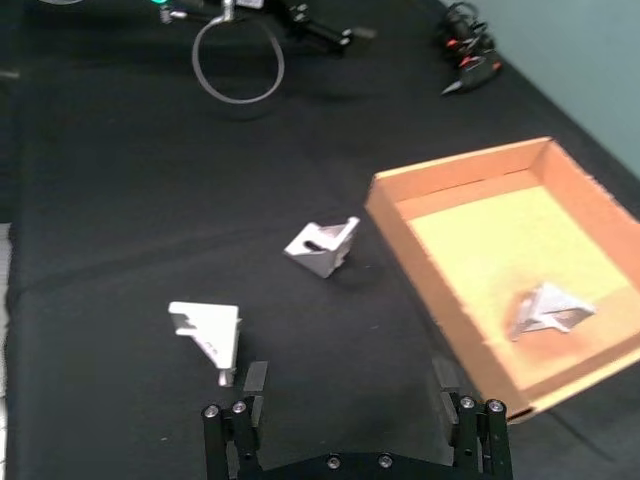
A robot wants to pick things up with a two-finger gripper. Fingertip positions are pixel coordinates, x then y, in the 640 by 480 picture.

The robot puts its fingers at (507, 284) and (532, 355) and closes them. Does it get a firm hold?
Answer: Yes

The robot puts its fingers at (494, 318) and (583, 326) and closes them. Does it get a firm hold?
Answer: Yes

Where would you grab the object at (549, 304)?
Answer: [[521, 287], [548, 341]]

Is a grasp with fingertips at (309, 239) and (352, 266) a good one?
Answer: Yes

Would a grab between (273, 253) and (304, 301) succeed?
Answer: No

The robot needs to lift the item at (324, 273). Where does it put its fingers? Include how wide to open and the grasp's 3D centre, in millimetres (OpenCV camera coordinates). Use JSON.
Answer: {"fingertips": [[276, 274], [368, 228]], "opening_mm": 87, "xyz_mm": [5, 7, 304]}

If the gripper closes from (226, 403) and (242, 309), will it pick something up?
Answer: Yes

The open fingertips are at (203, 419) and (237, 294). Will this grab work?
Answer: Yes

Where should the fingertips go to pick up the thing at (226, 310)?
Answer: [[161, 356], [272, 334]]

